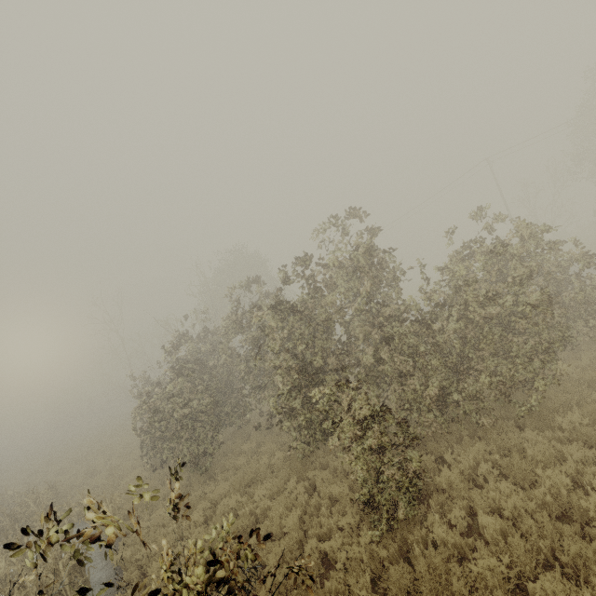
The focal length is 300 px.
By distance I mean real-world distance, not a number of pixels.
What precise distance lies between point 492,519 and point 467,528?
63 cm

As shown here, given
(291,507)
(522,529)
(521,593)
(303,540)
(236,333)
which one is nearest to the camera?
(521,593)

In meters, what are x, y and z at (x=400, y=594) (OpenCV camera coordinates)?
(1.76, 5.07, 5.10)

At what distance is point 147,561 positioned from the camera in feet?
27.3

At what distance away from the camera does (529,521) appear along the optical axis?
198 inches

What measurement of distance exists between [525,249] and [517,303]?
2.29 m

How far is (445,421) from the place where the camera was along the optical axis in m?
8.02

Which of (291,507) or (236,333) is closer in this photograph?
(291,507)

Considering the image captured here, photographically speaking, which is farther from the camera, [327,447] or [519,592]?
[327,447]

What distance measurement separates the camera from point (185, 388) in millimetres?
12195

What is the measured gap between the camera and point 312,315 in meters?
10.6

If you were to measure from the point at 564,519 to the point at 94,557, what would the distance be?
44.4 ft

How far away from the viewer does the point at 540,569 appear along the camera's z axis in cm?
456

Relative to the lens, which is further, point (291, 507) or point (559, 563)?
point (291, 507)

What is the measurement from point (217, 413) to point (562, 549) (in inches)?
551

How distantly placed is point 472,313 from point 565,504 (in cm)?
440

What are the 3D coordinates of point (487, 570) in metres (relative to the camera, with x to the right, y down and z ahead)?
(2.91, 4.18, 4.57)

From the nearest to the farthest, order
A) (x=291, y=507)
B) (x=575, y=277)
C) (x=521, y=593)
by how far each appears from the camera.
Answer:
(x=521, y=593) → (x=291, y=507) → (x=575, y=277)

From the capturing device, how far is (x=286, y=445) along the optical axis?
1198cm

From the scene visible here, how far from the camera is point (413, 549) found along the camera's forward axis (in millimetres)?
5504

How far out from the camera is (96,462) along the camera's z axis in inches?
799

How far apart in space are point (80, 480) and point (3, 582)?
9.45 m
